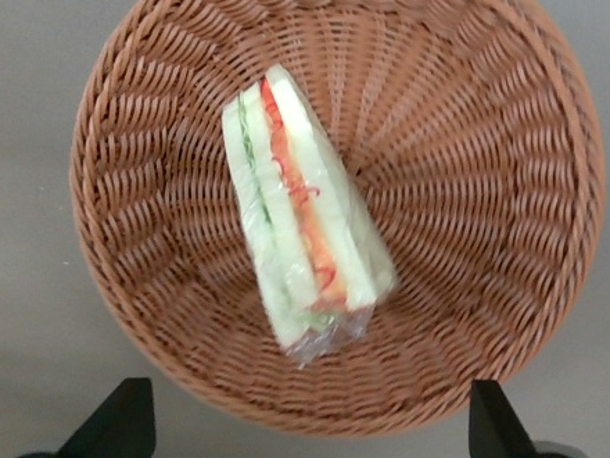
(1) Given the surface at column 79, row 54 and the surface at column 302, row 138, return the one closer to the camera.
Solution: The surface at column 302, row 138.
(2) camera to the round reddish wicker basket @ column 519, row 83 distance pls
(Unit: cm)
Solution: 28.4 centimetres.
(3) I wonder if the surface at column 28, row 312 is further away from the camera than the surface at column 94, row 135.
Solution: Yes.
